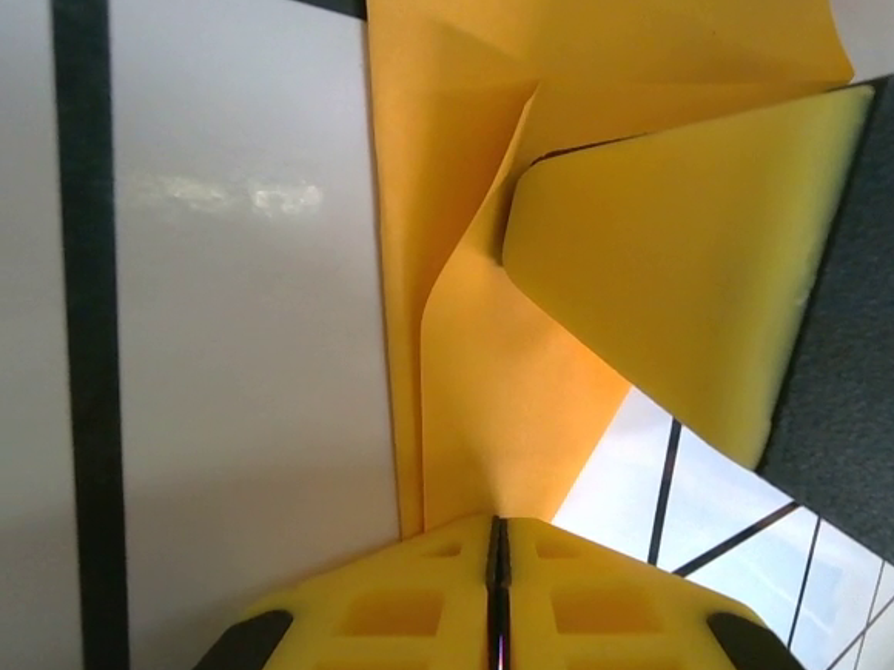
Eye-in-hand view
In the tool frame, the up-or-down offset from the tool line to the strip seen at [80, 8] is 73mm up.
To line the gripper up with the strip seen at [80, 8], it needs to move 34mm to the left.
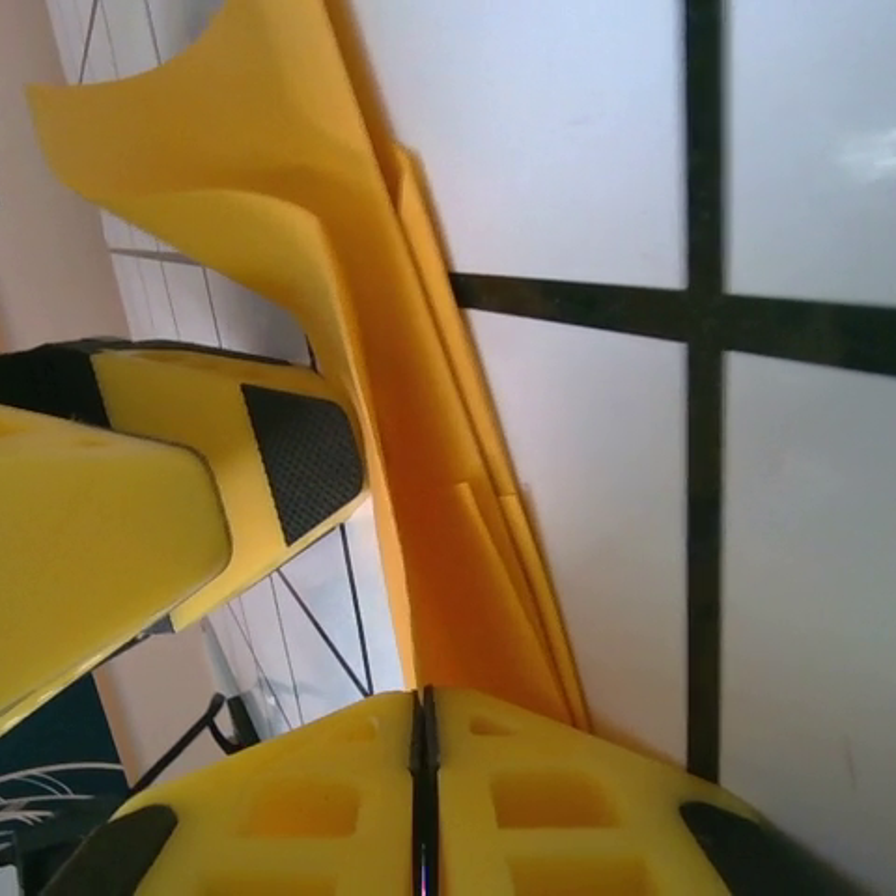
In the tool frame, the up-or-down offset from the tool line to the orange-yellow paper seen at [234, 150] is 64mm up.
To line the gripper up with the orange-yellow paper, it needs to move 30mm to the left.
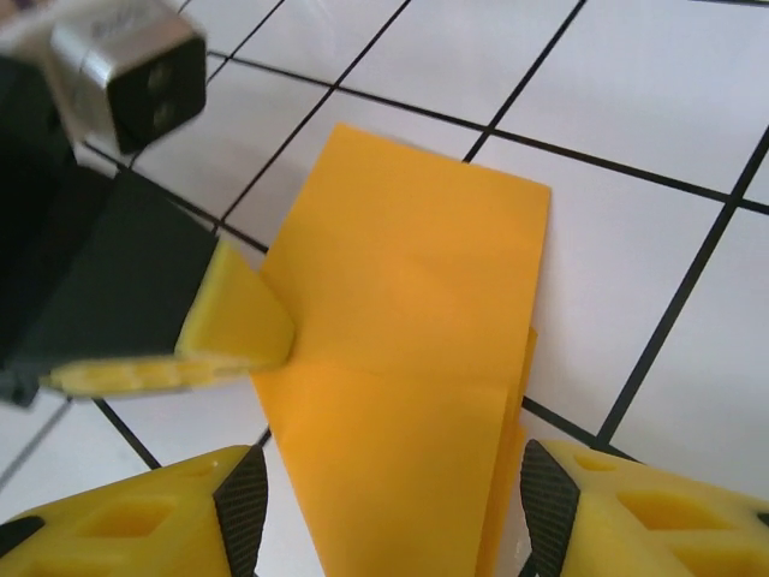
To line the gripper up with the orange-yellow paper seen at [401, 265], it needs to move 5mm to the right.
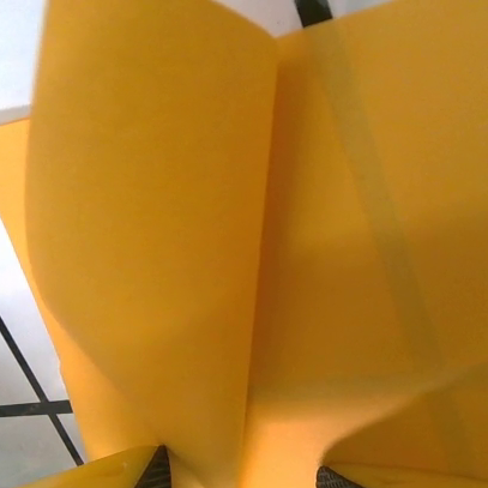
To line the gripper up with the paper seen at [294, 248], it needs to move 5mm to the right.
